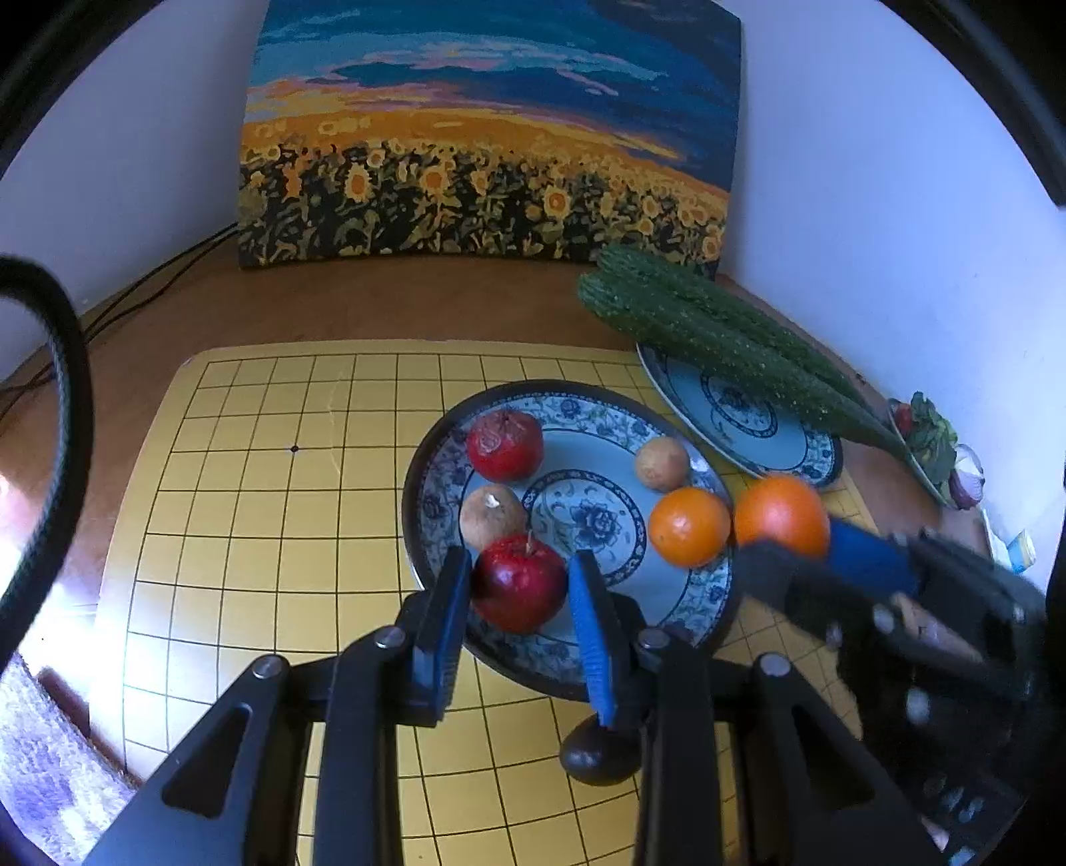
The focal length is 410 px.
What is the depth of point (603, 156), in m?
0.30
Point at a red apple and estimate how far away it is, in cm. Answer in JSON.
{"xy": [520, 578], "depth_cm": 11.6}
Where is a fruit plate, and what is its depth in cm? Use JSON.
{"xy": [586, 497], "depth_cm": 17.6}
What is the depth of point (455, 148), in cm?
26.2
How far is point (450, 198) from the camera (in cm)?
28.6
